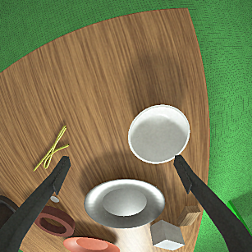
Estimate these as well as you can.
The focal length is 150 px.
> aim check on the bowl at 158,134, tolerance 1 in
no
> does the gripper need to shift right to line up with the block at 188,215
yes
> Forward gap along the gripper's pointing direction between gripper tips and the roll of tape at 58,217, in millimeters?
62 mm
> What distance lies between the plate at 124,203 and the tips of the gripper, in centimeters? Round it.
18 cm
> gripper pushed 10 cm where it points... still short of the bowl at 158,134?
no
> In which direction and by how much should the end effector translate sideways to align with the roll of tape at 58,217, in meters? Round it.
0.14 m to the left
